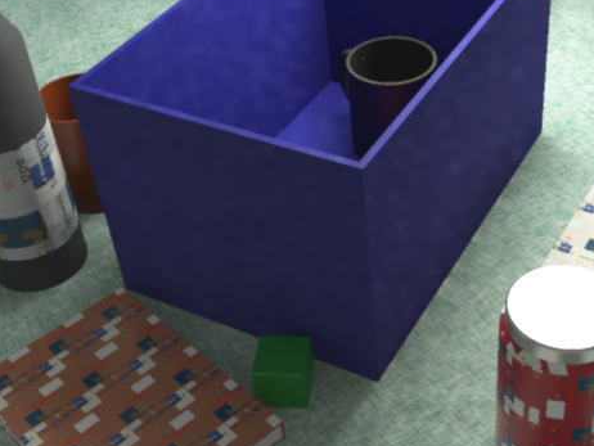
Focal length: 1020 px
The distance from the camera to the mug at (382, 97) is 38.7 inches.
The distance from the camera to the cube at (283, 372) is 31.2 inches.
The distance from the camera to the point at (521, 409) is 27.5 inches.
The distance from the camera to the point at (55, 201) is 36.0 inches.
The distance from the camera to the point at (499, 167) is 38.0 inches.
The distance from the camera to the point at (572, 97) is 43.6 inches.
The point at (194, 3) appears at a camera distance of 35.6 inches.
